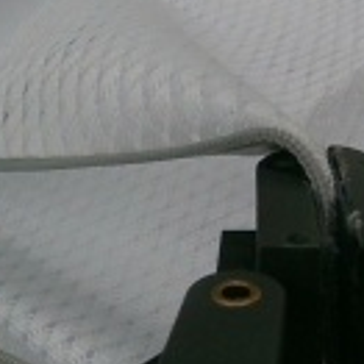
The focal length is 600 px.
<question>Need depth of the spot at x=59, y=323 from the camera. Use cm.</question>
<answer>15.9 centimetres</answer>
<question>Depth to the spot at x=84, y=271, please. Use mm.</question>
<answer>169 millimetres</answer>
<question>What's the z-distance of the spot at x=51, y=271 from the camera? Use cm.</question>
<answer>17.1 centimetres</answer>
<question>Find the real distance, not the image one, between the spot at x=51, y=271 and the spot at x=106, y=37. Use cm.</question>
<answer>9.3 centimetres</answer>
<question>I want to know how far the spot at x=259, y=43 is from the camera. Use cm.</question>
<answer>21.4 centimetres</answer>
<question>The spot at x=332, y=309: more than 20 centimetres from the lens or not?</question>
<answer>no</answer>
